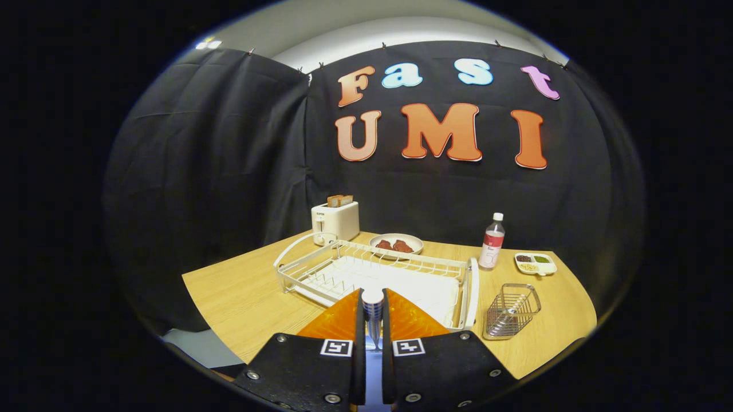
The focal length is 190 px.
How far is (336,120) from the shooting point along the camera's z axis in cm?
91.8

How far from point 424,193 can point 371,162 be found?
0.302m

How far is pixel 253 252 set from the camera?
566 mm

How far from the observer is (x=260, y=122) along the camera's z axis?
76.5 cm

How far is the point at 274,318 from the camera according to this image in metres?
0.277

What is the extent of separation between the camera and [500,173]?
23.98 inches

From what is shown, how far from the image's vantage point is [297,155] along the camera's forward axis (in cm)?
98.1

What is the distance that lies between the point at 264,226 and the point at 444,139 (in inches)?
39.62

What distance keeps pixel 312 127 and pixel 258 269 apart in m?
0.927

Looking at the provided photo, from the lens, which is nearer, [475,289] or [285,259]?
[475,289]

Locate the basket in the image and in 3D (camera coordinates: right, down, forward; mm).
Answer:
[511, 312], at (200, 163, 174)

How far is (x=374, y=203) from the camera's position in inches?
36.00

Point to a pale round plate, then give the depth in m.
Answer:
(396, 242), 0.694 m

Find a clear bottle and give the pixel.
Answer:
(492, 242)

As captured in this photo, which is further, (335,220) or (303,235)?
(303,235)

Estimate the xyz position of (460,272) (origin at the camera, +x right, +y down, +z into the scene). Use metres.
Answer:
(0.229, 0.175, 0.422)

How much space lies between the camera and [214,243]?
652mm

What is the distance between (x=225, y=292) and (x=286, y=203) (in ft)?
2.443

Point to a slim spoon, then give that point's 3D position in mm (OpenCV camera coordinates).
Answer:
(373, 312), at (1, 73, 105)

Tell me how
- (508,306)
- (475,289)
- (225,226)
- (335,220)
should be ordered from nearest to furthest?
(475,289) → (508,306) → (335,220) → (225,226)

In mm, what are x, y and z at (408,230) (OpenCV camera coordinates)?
(169, 93, 857)

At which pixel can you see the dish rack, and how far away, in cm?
(366, 269), 49.2 cm

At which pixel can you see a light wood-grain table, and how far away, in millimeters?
(240, 297), 314 millimeters
